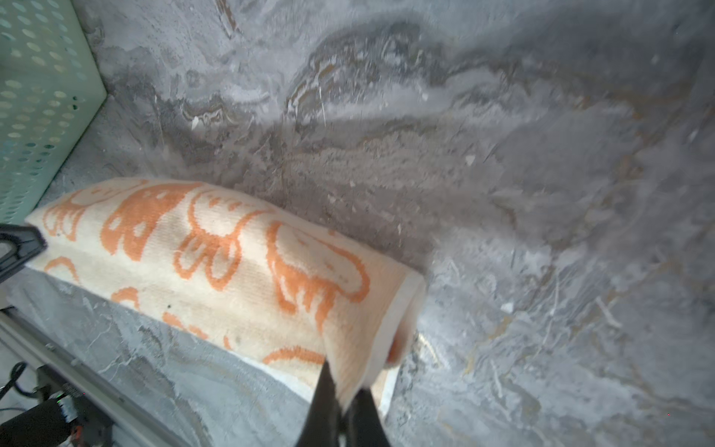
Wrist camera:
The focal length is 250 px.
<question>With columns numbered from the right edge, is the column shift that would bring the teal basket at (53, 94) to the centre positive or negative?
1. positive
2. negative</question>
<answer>2</answer>
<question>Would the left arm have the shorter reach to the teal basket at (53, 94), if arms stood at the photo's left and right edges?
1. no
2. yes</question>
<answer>2</answer>
